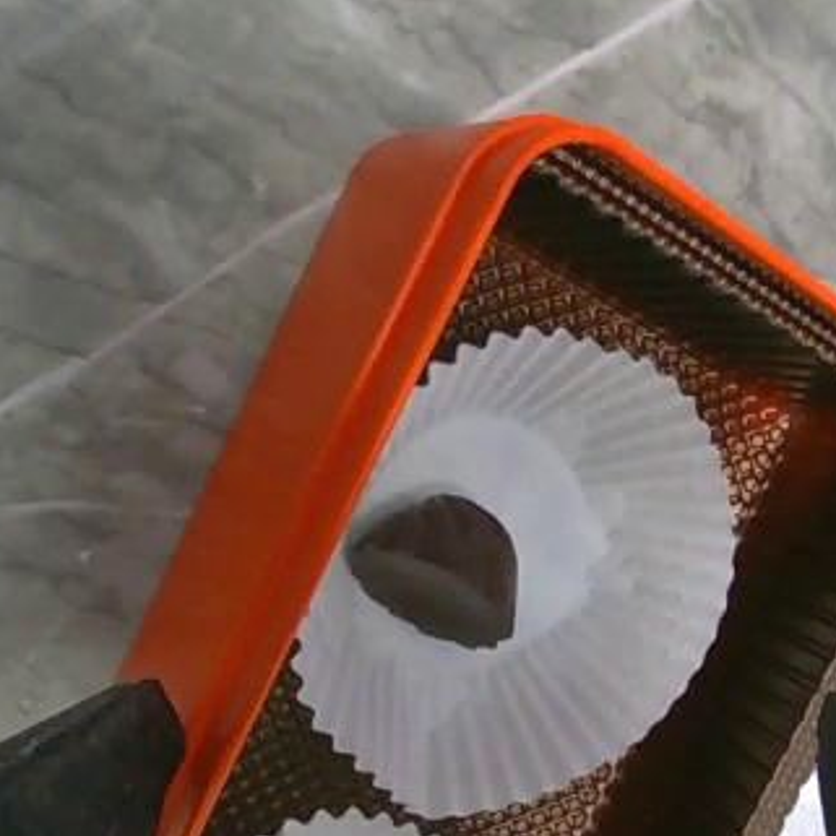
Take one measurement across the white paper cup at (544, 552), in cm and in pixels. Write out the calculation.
Physical size ≈ 9.1 cm
Opposite edges: (422, 814), (635, 359)
Size in pixels = √((635 - 422)² + (814 - 359)²) = 502 px
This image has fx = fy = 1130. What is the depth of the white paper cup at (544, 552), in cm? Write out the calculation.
Depth = focal length × physical size / size in pixels = 1130 × 9.1 / 502 = 20.5 cm
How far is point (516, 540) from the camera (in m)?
0.20
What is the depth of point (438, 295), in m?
0.14
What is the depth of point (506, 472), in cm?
19.9
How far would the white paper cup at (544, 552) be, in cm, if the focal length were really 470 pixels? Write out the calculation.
Depth = focal length × physical size / size in pixels = 470 × 9.1 / 502 = 8.5 cm
